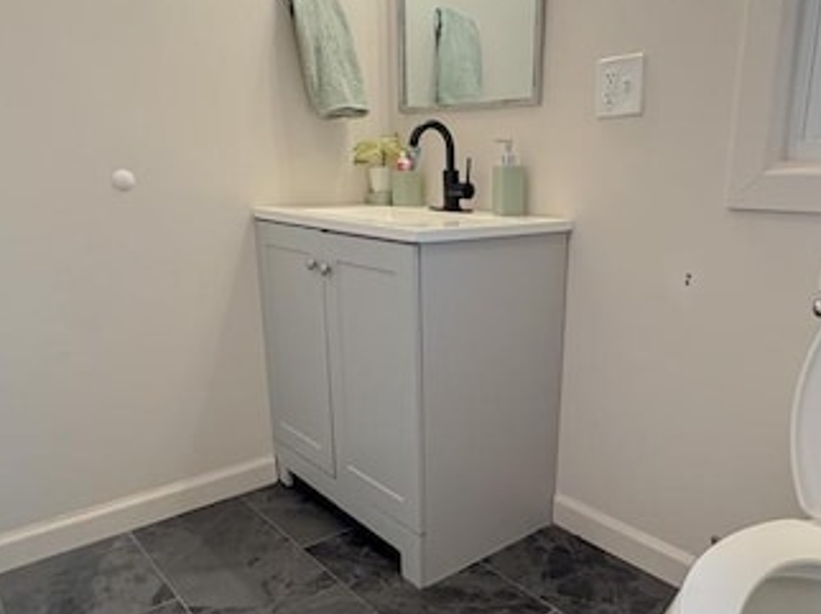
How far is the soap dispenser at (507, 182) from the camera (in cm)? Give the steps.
Edge pixels: (509, 139), (508, 217)
Actual size ≈ 19.2 cm
Apparent size = √((509 - 508)² + (217 - 139)²) = 78 px
Focal length ≈ 670 px
Distance from the camera = focal length · actual size / apparent size = 670 · 19.2 / 78 = 164.9 cm
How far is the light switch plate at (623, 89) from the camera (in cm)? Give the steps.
Edge pixels: (619, 55), (619, 118)
Actual size ≈ 13.7 cm
Apparent size = 118 - 55 = 63 px
Distance from the camera = focal length · actual size / apparent size = 670 · 13.7 / 63 = 145.7 cm
